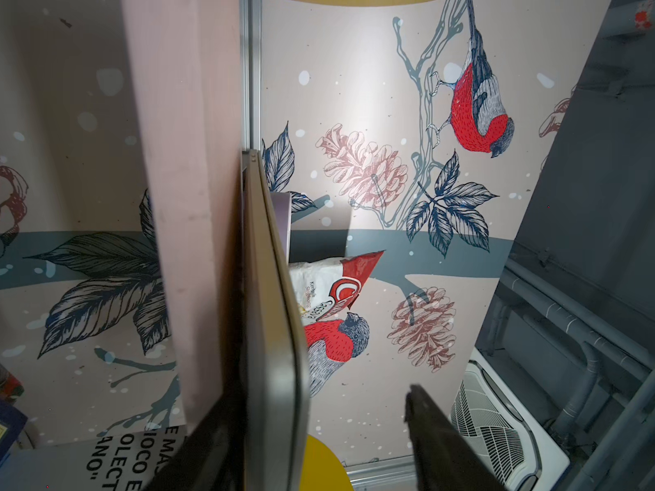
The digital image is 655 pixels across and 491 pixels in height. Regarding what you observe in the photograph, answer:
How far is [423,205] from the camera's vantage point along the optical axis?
0.506 m

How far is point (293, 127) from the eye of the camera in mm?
414

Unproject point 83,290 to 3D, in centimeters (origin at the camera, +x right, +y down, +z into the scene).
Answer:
(-41.1, 7.0, 46.9)

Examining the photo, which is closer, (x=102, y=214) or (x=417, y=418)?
(x=417, y=418)

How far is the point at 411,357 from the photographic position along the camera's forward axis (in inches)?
26.06

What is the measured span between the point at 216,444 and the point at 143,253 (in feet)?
1.589

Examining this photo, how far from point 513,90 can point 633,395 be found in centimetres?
179.4

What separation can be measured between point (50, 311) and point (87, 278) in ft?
0.289

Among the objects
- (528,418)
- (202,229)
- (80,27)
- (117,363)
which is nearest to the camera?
(202,229)

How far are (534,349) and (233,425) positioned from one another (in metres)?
2.413

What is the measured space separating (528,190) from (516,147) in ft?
0.292

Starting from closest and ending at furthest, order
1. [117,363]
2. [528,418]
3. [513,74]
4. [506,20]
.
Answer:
[506,20], [513,74], [117,363], [528,418]

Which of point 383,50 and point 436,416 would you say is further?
point 383,50

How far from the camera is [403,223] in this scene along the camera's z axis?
1.691 ft

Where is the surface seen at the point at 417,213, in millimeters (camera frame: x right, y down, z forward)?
(167, -56, 511)

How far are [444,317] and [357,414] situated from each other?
0.323m

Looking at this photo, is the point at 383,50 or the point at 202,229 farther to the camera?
the point at 383,50

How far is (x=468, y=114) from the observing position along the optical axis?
17.68 inches

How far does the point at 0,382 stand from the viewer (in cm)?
28.7

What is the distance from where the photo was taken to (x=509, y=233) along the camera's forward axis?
1.835 ft

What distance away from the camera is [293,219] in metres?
0.478

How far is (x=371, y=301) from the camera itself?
0.581 meters

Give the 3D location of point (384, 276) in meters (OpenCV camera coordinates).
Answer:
(0.115, 0.059, 0.560)
